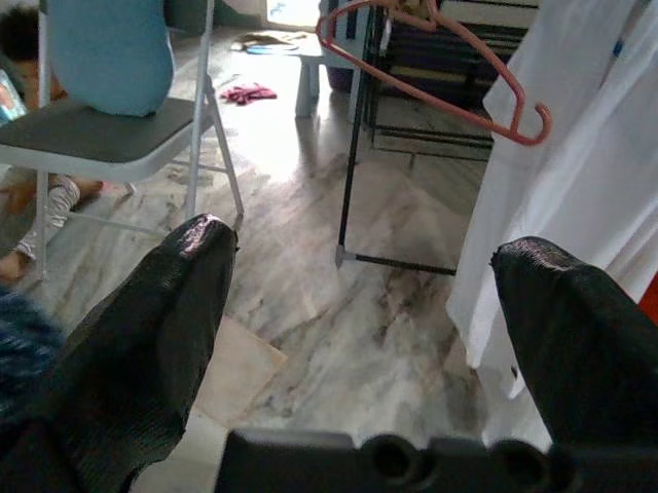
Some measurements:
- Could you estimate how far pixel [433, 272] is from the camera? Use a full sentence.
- Pixel [433, 272] appears at a camera distance of 1.084m.
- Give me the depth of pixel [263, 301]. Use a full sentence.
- The distance between the camera and pixel [263, 301] comes out to 1.000m.
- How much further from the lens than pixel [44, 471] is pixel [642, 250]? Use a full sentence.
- Measured from the camera, pixel [642, 250] sits behind pixel [44, 471] by 0.368m.
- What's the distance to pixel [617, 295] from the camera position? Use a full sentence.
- In this image, the depth of pixel [617, 295] is roughly 0.071m.
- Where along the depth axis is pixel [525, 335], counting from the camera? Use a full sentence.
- The distance between the lens and pixel [525, 335] is 0.086m.
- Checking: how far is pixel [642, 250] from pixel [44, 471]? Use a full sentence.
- Pixel [642, 250] and pixel [44, 471] are 0.510m apart.
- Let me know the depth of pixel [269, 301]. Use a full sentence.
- Seen from the camera, pixel [269, 301] lies at a depth of 1.001m.
